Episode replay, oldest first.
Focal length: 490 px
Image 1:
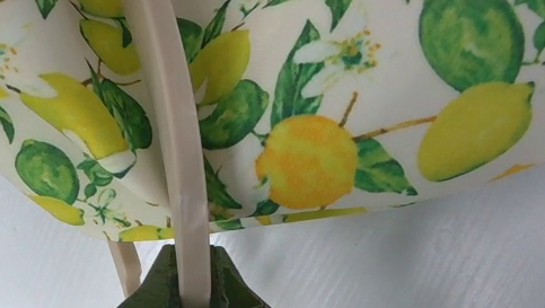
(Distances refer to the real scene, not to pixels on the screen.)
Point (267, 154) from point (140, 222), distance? A string stretched from point (267, 154) to point (140, 222) would measure 5.0 centimeters.
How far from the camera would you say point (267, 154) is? The z-distance from the camera to point (267, 154) is 11.3 centimeters.
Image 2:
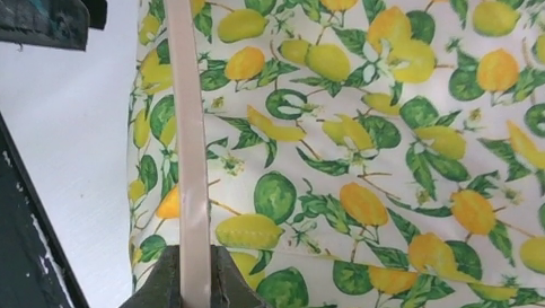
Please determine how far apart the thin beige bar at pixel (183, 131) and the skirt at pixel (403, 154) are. The distance separating the thin beige bar at pixel (183, 131) and the skirt at pixel (403, 154) is roughly 15.1 centimeters.
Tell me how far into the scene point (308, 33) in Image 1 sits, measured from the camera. Looking through the camera, point (308, 33) in Image 1 is about 11.4 centimeters away.
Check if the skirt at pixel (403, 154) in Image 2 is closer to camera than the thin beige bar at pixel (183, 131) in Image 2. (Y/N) N.
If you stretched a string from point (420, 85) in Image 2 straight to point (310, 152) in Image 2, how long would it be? Point (310, 152) in Image 2 lies at a distance from point (420, 85) in Image 2 of about 8.4 centimeters.
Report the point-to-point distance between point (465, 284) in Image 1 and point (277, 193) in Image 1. Measured in 3D, the distance from point (465, 284) in Image 1 to point (277, 193) in Image 1 is 12.9 centimeters.
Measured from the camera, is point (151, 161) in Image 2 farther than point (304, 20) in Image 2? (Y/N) N.
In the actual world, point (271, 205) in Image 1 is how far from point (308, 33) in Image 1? The vector from point (271, 205) in Image 1 to point (308, 33) in Image 1 has a length of 4.0 centimeters.
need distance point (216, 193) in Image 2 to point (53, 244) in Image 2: The segment joining point (216, 193) in Image 2 and point (53, 244) in Image 2 has a length of 22.6 centimeters.
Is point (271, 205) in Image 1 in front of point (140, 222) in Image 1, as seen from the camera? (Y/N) Y.
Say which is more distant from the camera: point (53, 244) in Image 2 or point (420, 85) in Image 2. Comparing point (420, 85) in Image 2 and point (53, 244) in Image 2, the more distant object is point (53, 244) in Image 2.
